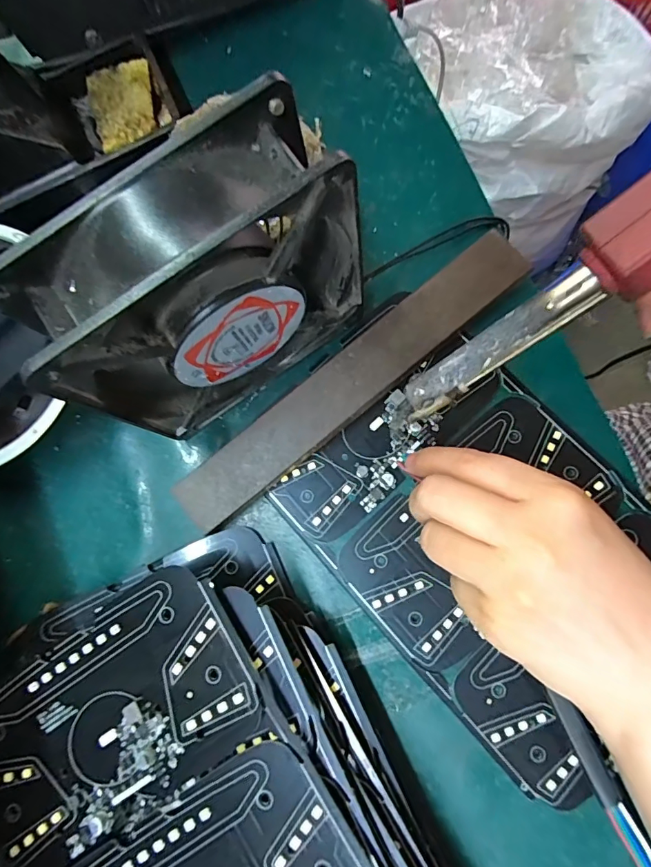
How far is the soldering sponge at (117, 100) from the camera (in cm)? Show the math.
Edges: (110, 66), (133, 142)
Physical size ≈ 4.4 cm
Size in pixels = √((133 − 110)² + (142 − 66)²) = 79 px
Focal length ≈ 470 px
Depth = focal length × physical size ÷ size in pixels = 470 × 4.4 ÷ 79 = 26.2 cm
